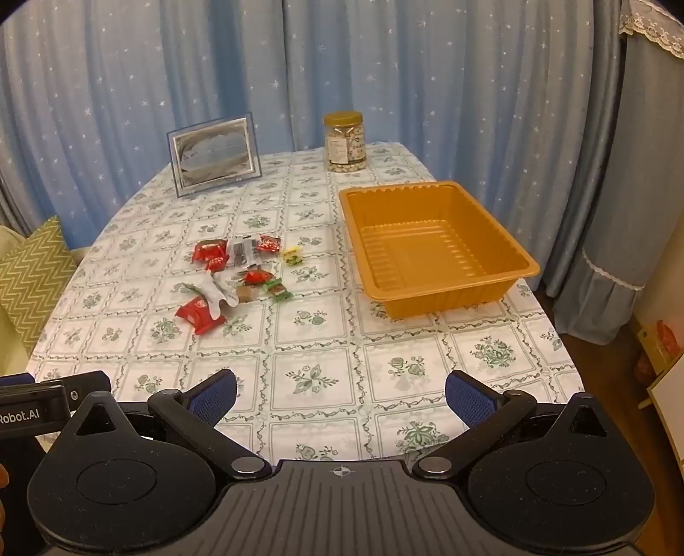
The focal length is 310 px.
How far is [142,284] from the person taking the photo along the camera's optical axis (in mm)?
474

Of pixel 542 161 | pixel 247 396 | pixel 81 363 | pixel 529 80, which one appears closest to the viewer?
pixel 247 396

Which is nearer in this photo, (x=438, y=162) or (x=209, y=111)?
(x=209, y=111)

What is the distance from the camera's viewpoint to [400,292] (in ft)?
1.069

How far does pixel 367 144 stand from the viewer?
35.95 inches

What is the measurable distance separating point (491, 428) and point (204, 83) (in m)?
1.089

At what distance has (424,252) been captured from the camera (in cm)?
47.9

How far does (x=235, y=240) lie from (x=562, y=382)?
0.542m

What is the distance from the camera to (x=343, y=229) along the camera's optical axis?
0.545m

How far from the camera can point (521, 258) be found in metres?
0.352

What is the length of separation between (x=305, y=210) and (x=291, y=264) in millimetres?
173

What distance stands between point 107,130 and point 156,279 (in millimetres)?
799

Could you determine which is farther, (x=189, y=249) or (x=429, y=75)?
(x=429, y=75)

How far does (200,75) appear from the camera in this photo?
0.745m

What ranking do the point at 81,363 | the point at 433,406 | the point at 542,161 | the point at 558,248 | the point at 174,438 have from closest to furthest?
the point at 174,438 → the point at 433,406 → the point at 81,363 → the point at 542,161 → the point at 558,248

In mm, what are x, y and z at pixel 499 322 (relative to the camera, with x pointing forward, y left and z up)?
(364, -198, -32)

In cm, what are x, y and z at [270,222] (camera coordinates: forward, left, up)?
(58.2, 13.3, 14.0)

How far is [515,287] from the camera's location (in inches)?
15.94

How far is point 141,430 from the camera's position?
7.2 cm

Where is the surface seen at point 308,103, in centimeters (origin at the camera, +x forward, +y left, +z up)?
(85.5, 10.0, 59.4)

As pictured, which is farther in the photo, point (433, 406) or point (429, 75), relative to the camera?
point (429, 75)

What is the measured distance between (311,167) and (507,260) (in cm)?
57.8

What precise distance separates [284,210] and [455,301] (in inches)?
15.38
